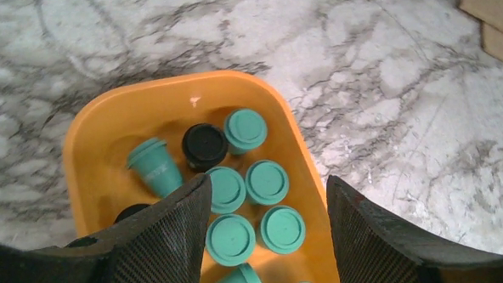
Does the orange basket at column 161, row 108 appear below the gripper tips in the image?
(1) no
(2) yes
1
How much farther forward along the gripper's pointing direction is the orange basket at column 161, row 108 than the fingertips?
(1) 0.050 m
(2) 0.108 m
2
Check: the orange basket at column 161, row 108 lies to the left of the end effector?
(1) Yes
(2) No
1
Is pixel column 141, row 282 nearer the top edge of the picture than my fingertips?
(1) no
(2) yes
1
